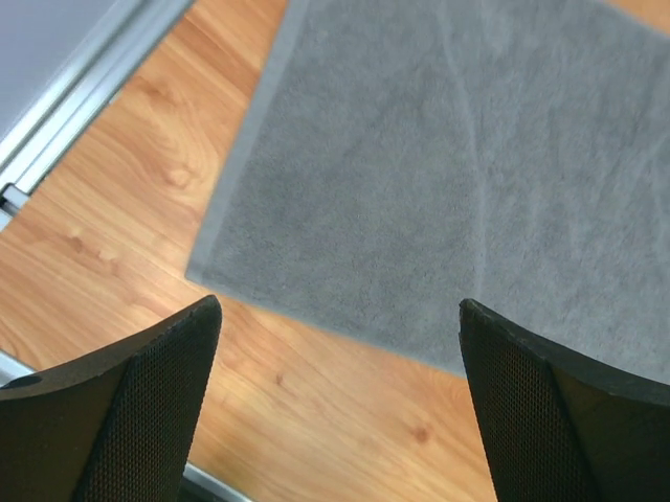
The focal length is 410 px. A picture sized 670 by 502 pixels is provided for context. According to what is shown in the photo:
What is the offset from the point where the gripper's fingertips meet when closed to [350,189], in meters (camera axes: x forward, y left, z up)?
(0.169, -0.007, 0.070)

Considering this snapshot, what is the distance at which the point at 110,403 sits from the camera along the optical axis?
78 mm

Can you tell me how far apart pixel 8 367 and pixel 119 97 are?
0.201 metres

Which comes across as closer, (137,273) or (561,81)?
(137,273)

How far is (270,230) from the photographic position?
308 mm

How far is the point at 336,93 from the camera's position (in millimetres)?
311

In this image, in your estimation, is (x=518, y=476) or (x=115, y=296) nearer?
(x=518, y=476)

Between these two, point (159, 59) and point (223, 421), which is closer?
point (159, 59)

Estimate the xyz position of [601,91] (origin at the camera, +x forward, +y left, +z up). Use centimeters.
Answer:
(35.7, -22.9, 14.4)

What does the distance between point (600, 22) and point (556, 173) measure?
0.138m

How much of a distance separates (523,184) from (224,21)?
0.884 feet

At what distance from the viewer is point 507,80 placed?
33.8 cm

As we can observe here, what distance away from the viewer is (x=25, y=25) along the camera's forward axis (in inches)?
10.16

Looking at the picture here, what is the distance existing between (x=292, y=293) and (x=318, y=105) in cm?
14.5

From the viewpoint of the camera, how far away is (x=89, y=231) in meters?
0.283

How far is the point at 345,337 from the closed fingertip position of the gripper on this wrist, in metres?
0.182

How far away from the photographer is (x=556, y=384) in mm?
82

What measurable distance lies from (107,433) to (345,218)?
254 millimetres

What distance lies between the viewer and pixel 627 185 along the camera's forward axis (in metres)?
0.368

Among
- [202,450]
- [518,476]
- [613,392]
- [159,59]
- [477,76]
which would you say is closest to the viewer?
[613,392]

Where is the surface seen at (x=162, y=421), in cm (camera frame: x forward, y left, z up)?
(10.1, 4.5, -4.2)

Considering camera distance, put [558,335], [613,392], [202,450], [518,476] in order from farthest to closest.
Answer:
[558,335] > [202,450] > [518,476] > [613,392]

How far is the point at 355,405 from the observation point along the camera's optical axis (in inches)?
13.02

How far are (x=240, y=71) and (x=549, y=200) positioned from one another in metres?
0.274

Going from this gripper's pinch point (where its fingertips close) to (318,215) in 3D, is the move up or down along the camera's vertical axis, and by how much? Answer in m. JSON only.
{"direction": "up", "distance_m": 0.050}

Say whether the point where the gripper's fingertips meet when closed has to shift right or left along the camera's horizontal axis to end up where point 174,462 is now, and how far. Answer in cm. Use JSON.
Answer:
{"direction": "left", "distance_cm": 4.4}

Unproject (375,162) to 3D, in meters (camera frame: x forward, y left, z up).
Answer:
(0.321, -0.026, 0.072)
